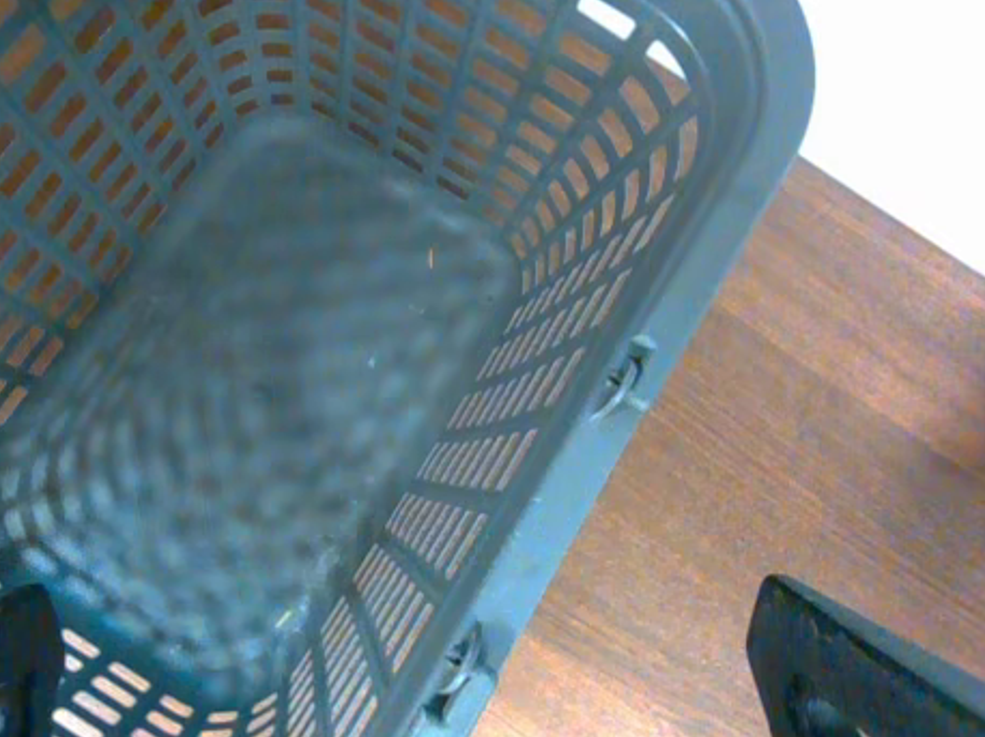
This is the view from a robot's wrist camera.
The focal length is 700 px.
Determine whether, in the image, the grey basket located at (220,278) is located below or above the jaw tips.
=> above
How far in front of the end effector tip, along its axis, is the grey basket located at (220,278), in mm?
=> 388mm
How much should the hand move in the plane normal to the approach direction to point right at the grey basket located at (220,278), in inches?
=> 5.2in to the left / 3.1in down
